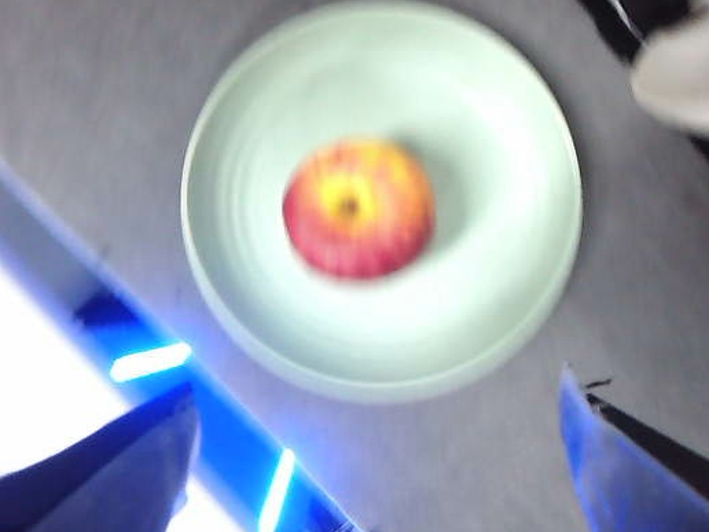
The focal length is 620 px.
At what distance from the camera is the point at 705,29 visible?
0.759 ft

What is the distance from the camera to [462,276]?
328mm

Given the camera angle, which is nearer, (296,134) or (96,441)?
(96,441)

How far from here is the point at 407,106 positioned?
327 mm

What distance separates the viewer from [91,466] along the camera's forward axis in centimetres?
9.2

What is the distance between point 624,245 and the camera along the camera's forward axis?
325 millimetres

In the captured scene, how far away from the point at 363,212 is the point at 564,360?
147 millimetres

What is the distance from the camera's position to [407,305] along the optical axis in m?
0.333

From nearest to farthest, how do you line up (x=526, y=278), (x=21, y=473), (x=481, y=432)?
(x=21, y=473) → (x=526, y=278) → (x=481, y=432)

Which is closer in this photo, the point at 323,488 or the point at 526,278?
the point at 526,278

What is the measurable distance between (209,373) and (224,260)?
0.221ft

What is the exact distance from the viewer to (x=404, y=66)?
1.052 feet

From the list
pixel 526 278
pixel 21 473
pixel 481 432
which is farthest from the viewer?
pixel 481 432

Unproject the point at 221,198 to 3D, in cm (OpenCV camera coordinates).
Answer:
(-6.9, -3.5, 32.9)

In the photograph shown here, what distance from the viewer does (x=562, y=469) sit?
1.099 feet

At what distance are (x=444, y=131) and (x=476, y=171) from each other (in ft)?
0.088

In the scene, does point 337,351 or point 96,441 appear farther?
point 337,351

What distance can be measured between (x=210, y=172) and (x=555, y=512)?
0.859ft

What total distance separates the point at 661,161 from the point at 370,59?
0.161 metres

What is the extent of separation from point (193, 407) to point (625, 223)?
0.270m

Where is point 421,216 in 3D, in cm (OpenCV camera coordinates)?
(3.0, -2.2, 27.4)

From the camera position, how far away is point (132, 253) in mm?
349

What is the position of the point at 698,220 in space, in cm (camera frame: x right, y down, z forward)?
(18.1, -2.4, 32.0)
